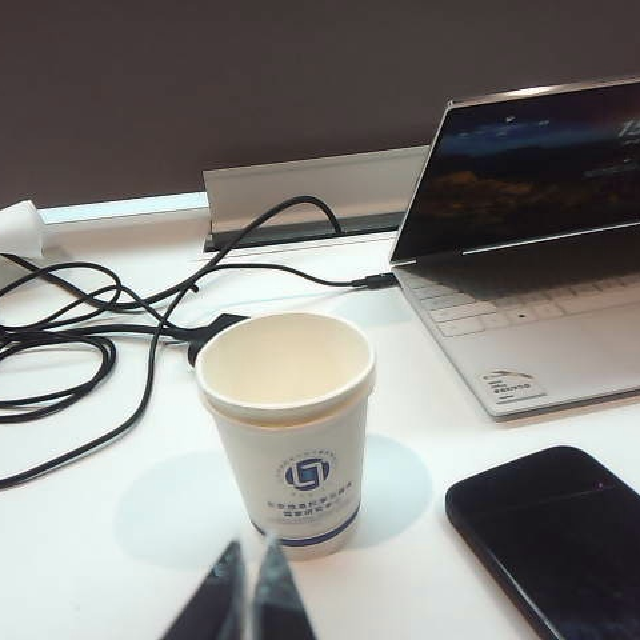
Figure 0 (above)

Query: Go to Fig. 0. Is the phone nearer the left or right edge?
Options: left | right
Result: right
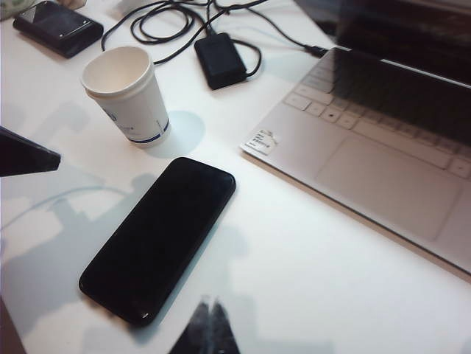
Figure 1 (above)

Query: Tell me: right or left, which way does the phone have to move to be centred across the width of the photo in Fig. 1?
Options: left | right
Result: right
